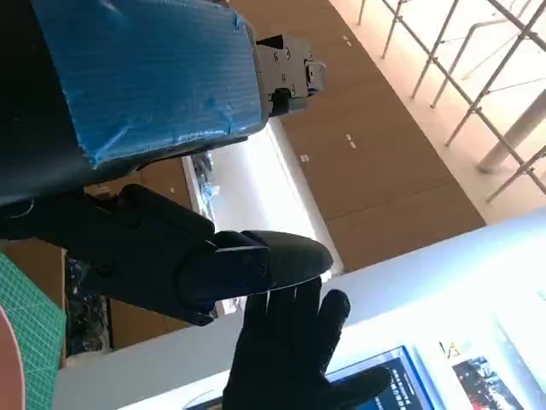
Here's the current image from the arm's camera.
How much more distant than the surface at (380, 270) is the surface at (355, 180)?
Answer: 3.0 feet
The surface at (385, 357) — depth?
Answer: 3.4 feet
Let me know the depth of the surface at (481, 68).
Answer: 8.4 feet
